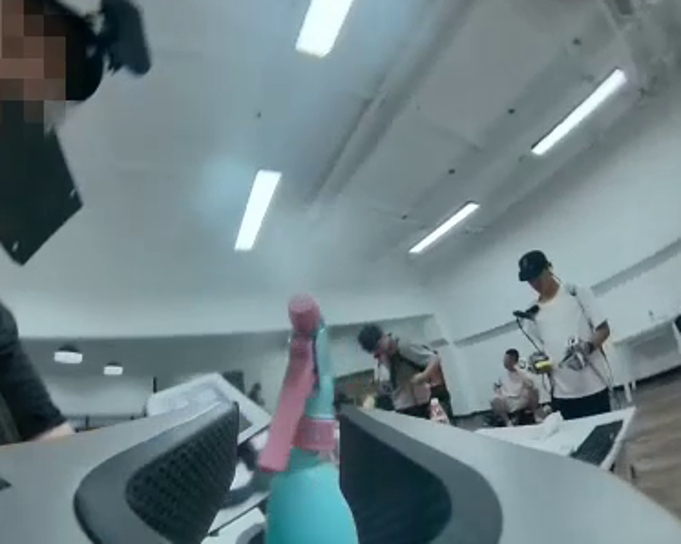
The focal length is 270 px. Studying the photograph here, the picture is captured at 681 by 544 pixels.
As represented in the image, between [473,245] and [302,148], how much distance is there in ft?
12.56

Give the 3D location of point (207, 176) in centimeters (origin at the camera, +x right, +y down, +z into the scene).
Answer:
(-168.9, -125.3, 316.4)

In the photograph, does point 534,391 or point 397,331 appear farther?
point 397,331

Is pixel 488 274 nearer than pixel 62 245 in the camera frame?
No

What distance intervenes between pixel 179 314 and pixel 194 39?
3561mm

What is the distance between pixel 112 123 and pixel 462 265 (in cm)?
611.3

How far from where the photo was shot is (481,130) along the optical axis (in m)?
3.21

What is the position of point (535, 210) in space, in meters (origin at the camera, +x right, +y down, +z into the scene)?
(3.243, -0.967, 4.166)

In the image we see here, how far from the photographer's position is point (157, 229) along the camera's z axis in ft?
12.29

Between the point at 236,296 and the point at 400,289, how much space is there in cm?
342.3

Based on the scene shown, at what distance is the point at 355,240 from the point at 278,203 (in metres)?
1.74

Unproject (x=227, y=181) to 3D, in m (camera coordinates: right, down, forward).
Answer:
(-1.466, -1.205, 3.317)

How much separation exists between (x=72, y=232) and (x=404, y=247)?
6064 millimetres

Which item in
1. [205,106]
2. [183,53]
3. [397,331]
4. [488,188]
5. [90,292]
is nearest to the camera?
[183,53]

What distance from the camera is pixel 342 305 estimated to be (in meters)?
5.13

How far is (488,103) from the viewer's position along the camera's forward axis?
9.280ft

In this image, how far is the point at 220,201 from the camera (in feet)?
11.90

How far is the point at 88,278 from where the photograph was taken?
10.156 feet

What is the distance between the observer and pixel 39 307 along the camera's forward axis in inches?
100.38

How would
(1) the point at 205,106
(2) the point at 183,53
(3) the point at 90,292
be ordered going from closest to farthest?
(2) the point at 183,53, (1) the point at 205,106, (3) the point at 90,292

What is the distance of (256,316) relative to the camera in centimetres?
428.1

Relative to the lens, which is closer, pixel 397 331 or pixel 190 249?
pixel 190 249

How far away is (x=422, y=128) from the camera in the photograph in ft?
10.03
